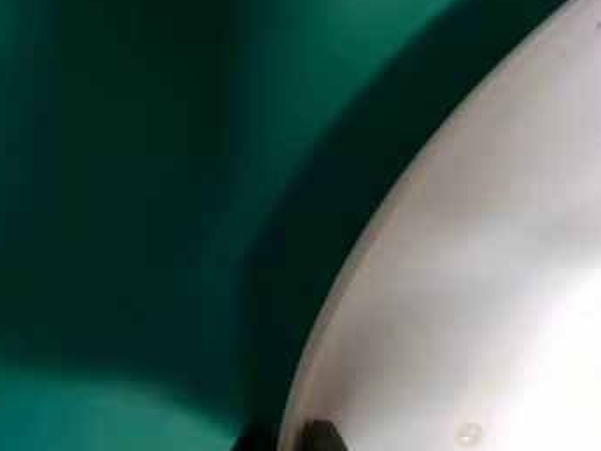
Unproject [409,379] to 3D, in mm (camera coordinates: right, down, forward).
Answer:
(18, 26, 95)

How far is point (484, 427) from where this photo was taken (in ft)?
0.34

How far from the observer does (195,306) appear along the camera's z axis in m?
0.09

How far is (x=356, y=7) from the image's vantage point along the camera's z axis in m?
0.07

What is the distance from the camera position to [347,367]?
92 mm

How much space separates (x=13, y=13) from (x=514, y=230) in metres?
0.08

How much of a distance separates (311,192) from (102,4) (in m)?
0.04

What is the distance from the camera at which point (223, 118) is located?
0.08 m

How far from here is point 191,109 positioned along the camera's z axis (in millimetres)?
76

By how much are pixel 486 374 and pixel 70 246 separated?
0.234 ft

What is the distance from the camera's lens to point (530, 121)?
83mm

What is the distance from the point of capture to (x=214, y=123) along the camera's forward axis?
7.7 centimetres

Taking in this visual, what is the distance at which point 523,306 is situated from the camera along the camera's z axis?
95 millimetres

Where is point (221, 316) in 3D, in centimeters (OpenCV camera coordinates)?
(-1.2, 1.4, 8.7)

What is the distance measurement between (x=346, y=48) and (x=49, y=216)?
0.155ft

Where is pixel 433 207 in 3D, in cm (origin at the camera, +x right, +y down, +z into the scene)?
(2.0, -0.3, 8.6)

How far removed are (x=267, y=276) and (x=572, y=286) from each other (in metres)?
0.05

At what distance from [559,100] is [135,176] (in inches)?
2.39
